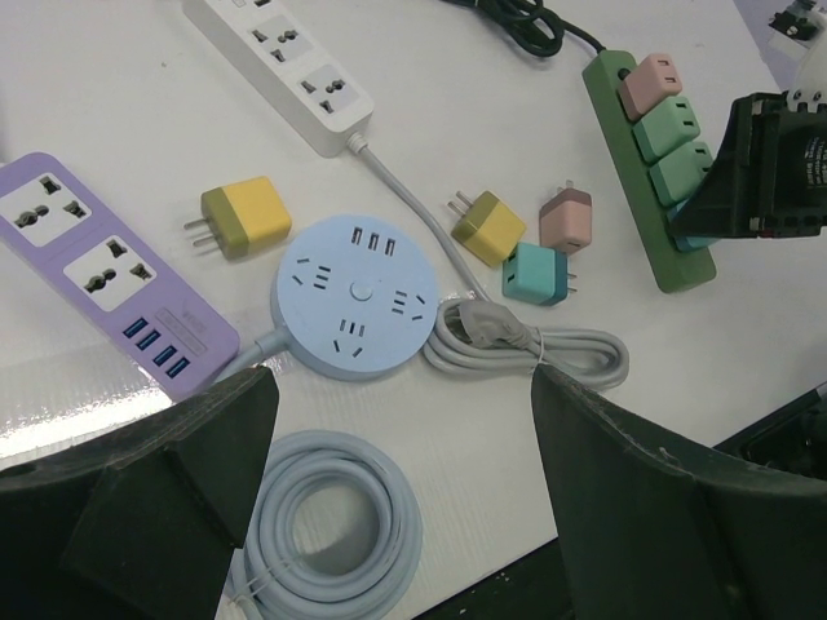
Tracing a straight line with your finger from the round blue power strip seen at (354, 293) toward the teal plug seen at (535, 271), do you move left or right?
Right

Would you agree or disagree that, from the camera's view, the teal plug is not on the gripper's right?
Disagree

